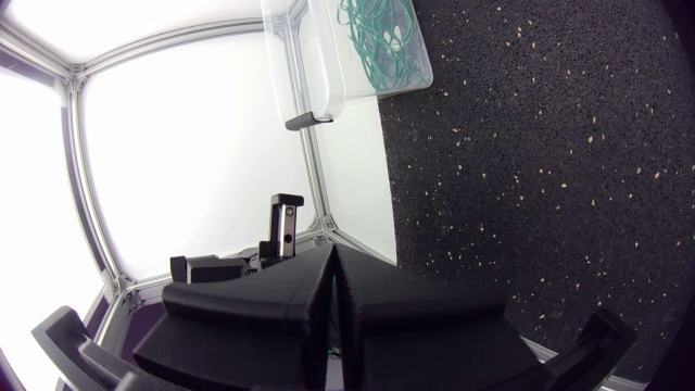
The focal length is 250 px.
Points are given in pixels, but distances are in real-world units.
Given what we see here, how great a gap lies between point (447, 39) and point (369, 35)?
10.7cm

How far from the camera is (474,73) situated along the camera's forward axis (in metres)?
0.243

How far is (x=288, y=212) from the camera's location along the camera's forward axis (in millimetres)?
179

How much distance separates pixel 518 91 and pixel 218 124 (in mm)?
713

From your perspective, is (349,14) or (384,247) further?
(384,247)

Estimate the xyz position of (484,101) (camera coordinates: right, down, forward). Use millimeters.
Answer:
(174, -97, 243)

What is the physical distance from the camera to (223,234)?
0.703 m

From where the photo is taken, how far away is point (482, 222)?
290 mm

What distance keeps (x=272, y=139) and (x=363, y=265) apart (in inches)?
28.10

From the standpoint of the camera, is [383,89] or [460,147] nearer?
[383,89]

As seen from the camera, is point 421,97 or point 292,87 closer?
point 421,97

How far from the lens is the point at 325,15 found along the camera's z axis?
19.4 centimetres

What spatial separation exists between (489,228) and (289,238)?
0.261 meters

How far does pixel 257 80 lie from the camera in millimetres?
688

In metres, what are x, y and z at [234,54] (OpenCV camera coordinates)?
(-0.317, -0.395, 0.638)

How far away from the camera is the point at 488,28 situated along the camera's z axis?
20.1cm

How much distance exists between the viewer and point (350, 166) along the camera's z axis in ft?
1.991
